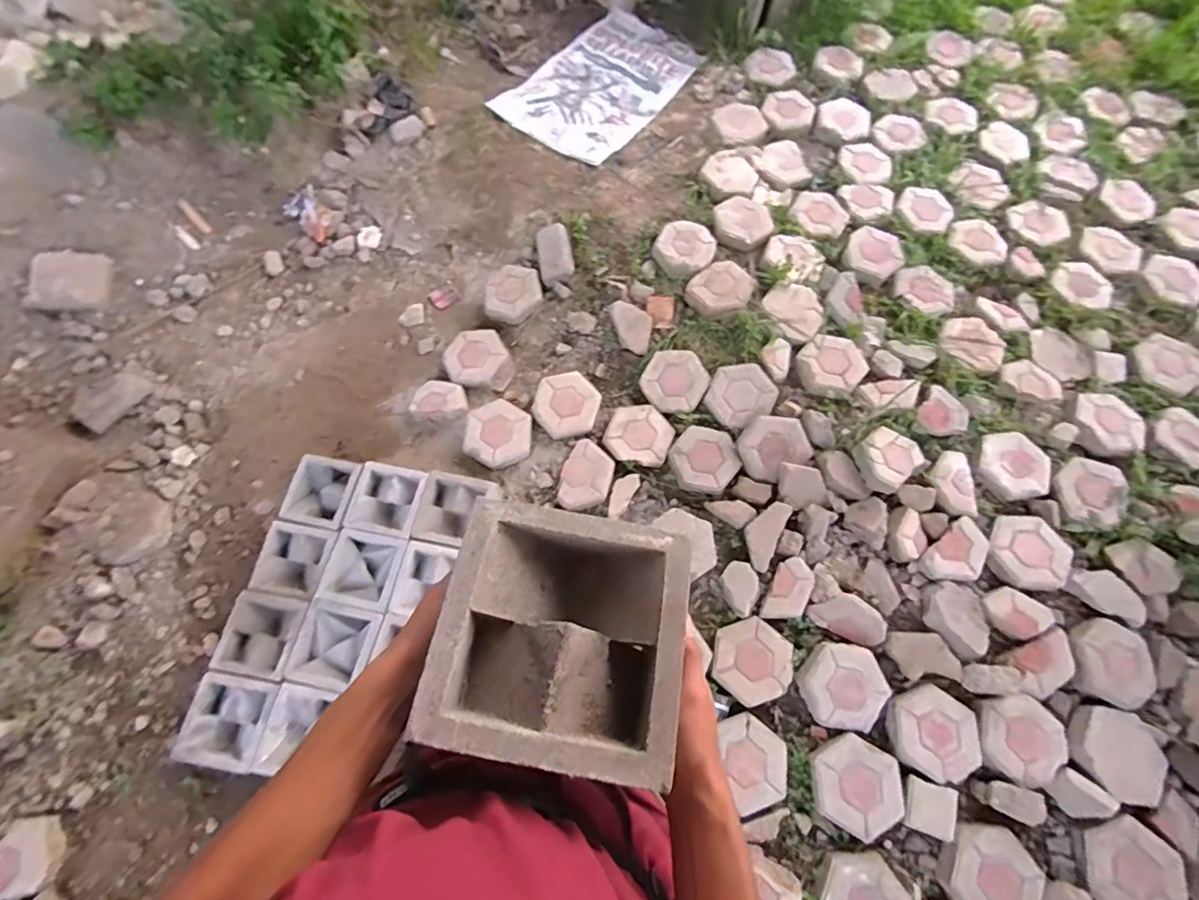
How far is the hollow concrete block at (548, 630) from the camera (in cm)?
44.5
